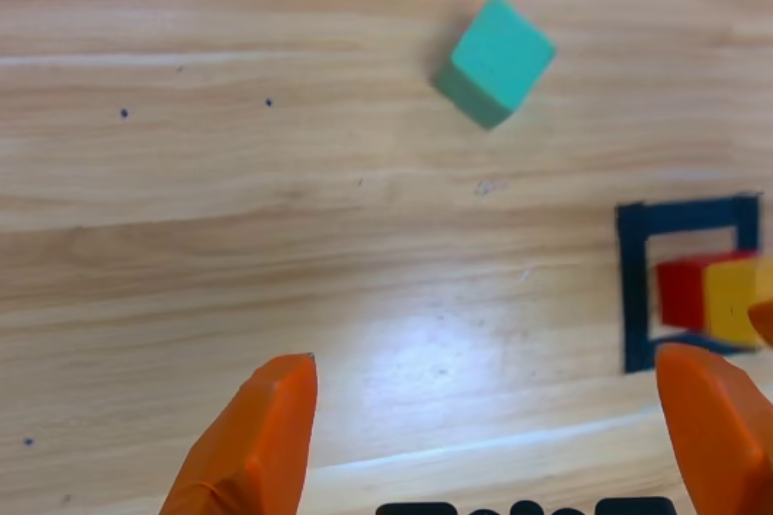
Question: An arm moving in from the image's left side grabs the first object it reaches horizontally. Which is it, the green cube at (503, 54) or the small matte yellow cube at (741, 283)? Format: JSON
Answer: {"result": "the green cube"}

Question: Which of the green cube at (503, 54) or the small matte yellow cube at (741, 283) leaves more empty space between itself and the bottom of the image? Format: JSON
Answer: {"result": "the green cube"}

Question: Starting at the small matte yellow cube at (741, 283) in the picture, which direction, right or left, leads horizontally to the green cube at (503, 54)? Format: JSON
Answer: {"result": "left"}

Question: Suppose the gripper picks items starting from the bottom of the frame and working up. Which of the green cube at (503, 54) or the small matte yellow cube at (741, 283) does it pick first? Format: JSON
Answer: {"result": "the small matte yellow cube"}

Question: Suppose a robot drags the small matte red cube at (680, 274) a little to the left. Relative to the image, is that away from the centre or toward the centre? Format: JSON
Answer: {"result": "toward the centre"}

